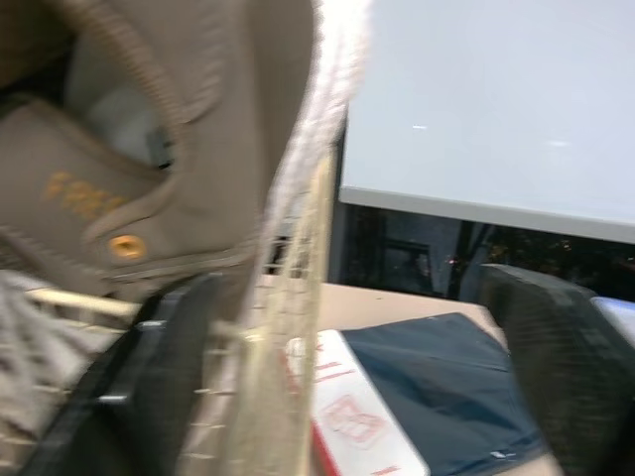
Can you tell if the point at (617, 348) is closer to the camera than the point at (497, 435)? yep
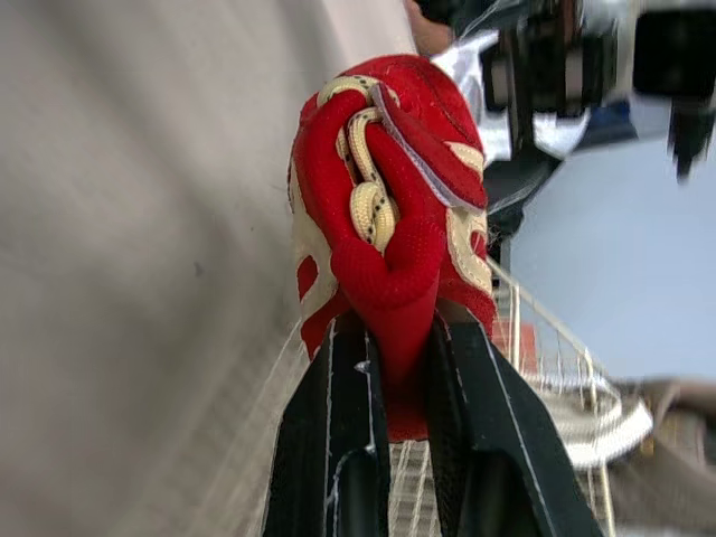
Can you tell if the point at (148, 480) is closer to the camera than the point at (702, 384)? yep
